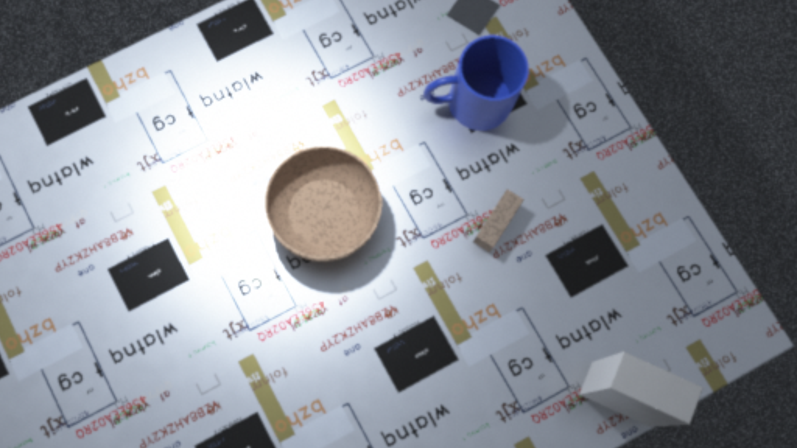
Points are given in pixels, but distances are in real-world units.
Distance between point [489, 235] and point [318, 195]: 208 millimeters
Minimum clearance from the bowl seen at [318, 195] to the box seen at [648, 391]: 290 millimeters
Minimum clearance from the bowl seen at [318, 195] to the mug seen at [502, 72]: 109 millimeters
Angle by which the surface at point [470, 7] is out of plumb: 90°
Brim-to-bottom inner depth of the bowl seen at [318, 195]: 54 millimeters
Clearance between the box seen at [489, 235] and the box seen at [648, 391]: 172 millimeters
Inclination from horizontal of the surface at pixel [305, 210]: 0°
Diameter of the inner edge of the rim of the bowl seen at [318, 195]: 127 millimeters
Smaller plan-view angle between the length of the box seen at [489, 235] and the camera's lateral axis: 57°
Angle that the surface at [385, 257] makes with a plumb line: 90°
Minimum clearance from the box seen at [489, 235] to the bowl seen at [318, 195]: 115 millimeters
